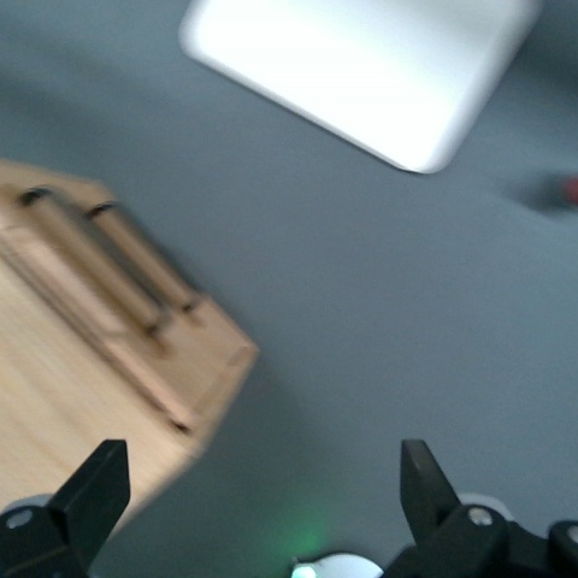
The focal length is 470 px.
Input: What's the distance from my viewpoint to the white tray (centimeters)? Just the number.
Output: 62.3
